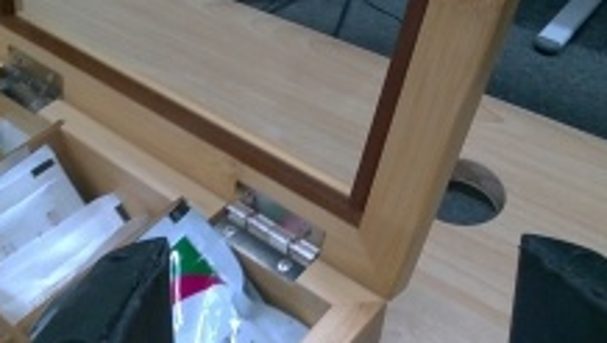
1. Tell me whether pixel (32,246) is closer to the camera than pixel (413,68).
no
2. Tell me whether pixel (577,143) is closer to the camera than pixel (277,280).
no
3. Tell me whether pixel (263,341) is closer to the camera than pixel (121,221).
yes
